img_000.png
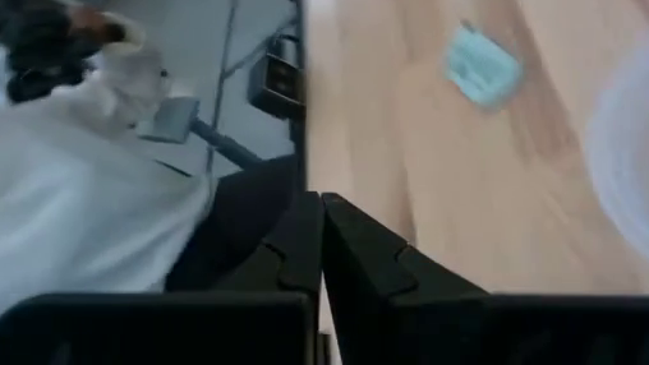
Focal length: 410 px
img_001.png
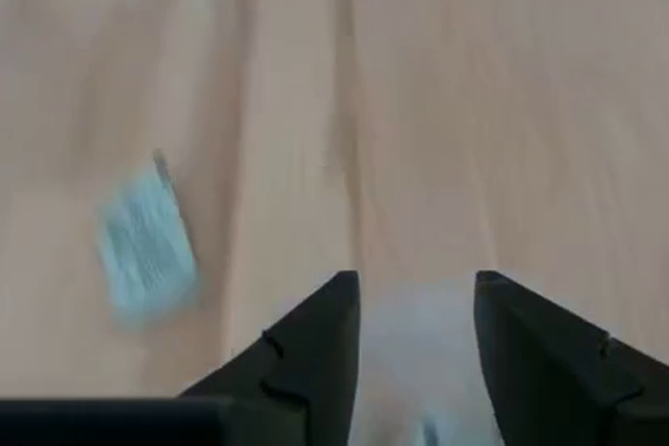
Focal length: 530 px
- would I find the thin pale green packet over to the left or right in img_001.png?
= left
